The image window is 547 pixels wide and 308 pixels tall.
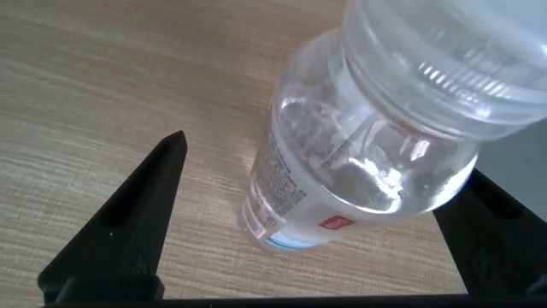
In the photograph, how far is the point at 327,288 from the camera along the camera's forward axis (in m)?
0.209

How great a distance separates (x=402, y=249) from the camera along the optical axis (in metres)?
0.235

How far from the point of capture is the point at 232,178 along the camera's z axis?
0.749 feet

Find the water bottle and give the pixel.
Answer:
(343, 171)

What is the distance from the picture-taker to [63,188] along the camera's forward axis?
20.1 centimetres

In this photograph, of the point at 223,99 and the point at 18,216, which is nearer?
the point at 18,216

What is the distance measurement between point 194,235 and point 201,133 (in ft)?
0.278

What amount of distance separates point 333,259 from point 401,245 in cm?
6.5

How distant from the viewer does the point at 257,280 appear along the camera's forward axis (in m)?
0.201

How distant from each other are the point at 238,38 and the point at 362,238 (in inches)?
8.92

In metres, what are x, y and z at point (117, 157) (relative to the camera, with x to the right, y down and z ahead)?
(-0.122, 0.004, 0.218)

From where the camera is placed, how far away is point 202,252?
200mm

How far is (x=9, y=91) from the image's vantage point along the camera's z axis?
0.722ft

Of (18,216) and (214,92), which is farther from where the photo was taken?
(214,92)

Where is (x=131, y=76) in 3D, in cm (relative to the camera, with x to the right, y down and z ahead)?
(-12.6, -6.9, 24.8)

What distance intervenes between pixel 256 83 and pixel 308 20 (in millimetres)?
112

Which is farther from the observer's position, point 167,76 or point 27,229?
point 167,76

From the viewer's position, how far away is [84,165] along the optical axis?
21.0cm
